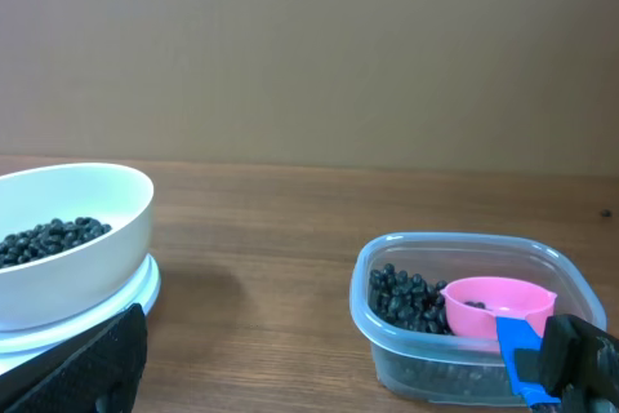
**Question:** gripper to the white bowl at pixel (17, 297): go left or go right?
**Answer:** left

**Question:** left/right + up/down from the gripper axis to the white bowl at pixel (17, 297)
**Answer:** 0.207 m to the left, 0.102 m down

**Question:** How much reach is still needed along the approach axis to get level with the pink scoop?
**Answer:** 0.179 m

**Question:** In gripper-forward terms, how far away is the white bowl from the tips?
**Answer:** 0.130 m

